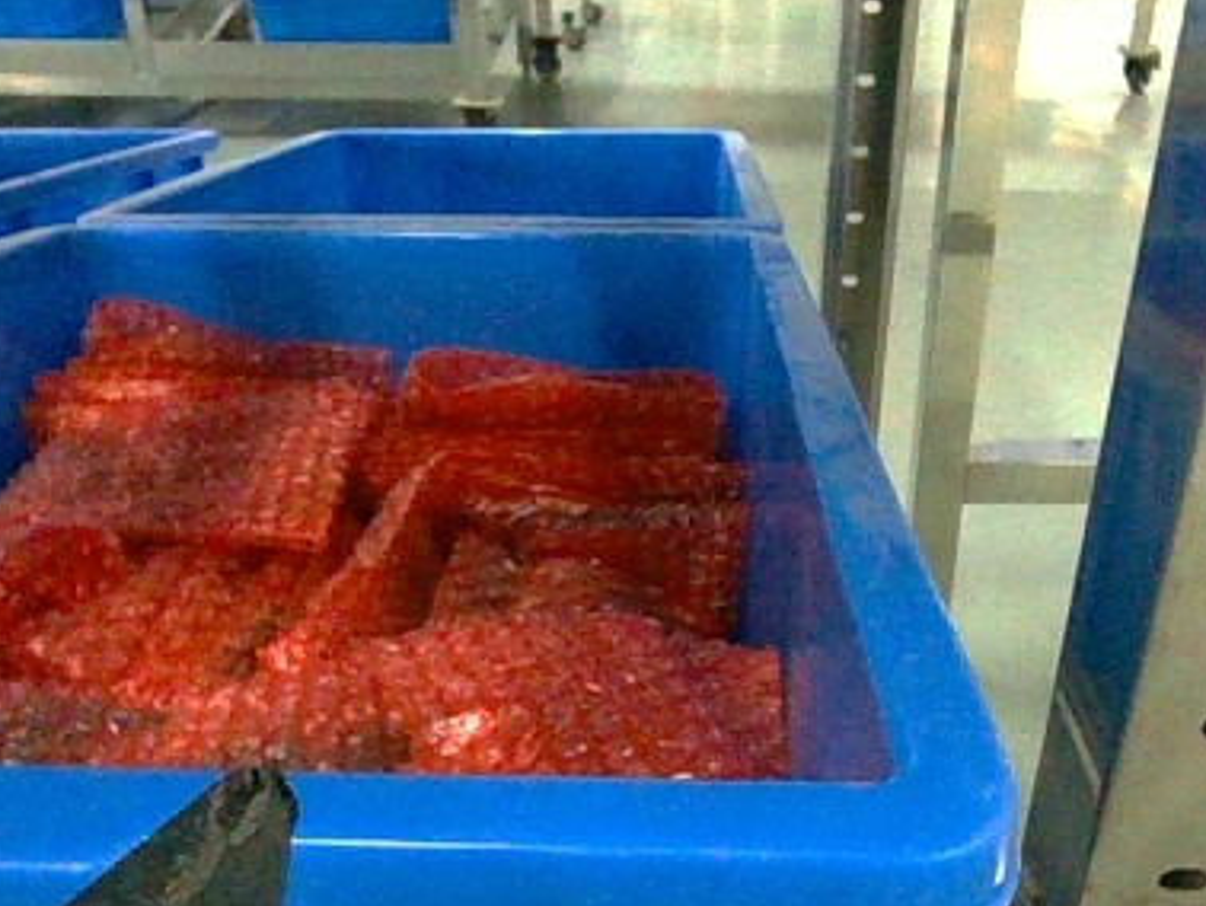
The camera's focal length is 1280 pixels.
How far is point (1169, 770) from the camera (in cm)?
30.1
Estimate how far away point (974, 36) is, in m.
0.830
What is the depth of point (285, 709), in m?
0.334
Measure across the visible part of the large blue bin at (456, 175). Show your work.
Actual size ≈ 35.0 cm
Edges: (213, 170), (765, 182)
Apparent size = √((765 − 213)² + (182 − 170)²) = 552 px
